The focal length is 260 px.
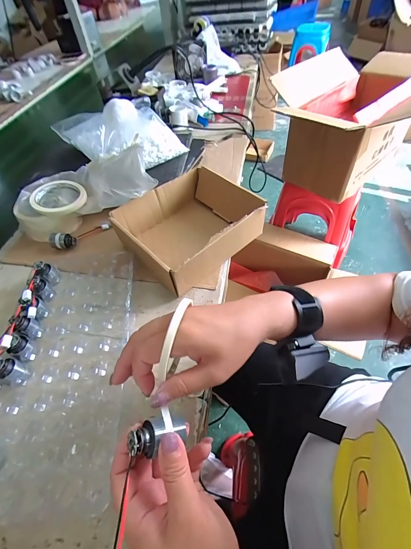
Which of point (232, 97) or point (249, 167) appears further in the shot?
point (249, 167)

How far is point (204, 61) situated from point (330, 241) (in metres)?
0.82

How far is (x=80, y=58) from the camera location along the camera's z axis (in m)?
1.26

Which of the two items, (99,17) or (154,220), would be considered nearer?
(154,220)

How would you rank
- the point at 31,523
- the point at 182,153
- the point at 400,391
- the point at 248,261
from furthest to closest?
the point at 248,261, the point at 182,153, the point at 31,523, the point at 400,391

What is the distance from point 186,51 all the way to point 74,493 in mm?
1198

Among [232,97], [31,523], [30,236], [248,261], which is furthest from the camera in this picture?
[248,261]

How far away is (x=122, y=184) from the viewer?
17.25 inches

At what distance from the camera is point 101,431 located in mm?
309

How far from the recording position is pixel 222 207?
0.51 meters

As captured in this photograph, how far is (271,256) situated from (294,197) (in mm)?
247

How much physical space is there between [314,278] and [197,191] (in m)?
0.70

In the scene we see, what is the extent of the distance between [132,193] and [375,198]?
5.314 ft

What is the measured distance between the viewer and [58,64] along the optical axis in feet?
4.10

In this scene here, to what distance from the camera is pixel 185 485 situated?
19.3 cm

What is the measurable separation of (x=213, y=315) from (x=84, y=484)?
0.23m

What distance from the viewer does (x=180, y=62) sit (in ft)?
3.08

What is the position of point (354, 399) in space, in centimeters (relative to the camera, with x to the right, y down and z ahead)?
(21.3, 17.9, 37.8)

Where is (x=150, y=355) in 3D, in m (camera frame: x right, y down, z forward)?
(-0.047, 0.069, 0.226)

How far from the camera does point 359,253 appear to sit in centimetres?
134.7

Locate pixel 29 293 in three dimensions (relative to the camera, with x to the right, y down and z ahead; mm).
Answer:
(-255, 28, 382)

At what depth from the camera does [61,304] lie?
0.42 meters

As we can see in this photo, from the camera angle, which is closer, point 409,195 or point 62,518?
point 62,518
